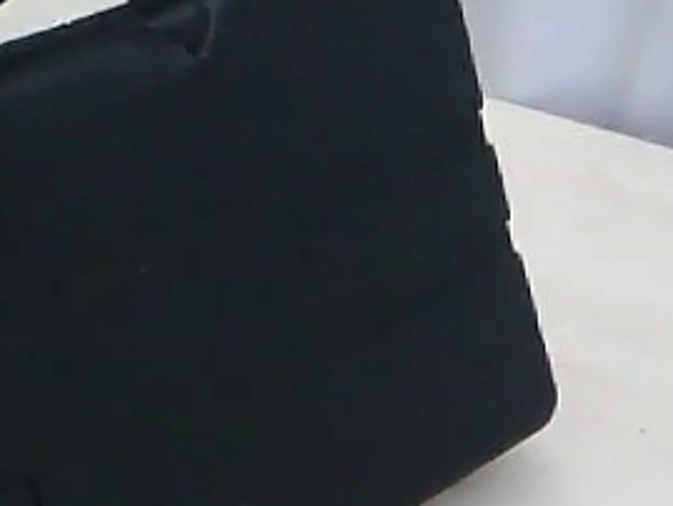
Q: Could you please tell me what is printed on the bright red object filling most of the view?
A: That object is black, not red.
Q: How far away from the viewer does the case at (121, 261) sit?
A: ~309 millimeters.
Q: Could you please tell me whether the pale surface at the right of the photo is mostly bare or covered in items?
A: It is mostly bare.
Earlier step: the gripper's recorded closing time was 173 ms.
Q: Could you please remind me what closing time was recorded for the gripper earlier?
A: 173 ms
Q: closest to cam between the spot at pixel (298, 387) and the spot at pixel (3, 194)?
A: The spot at pixel (3, 194).
Q: What's the distance from my viewpoint to the spot at pixel (391, 3)?
A: ~356 millimeters.
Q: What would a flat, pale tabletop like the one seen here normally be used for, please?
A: It is normally used for resting or working on objects.
